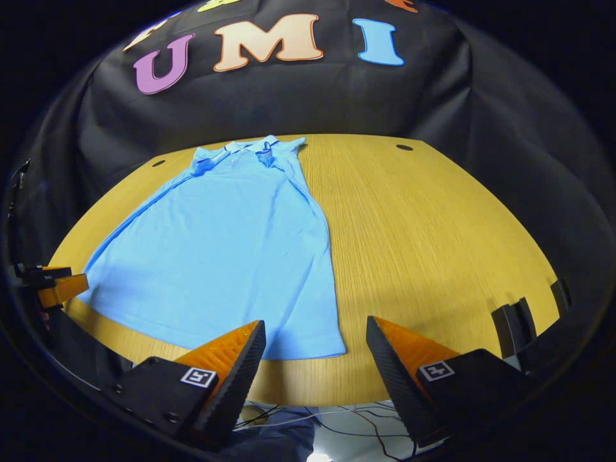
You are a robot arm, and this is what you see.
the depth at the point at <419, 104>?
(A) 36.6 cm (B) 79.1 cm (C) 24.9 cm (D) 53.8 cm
D
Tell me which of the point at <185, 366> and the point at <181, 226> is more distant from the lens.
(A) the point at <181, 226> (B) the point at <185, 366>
A
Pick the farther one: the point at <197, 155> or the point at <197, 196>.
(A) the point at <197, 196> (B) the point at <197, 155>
B
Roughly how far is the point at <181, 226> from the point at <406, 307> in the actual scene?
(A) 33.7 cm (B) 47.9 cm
A
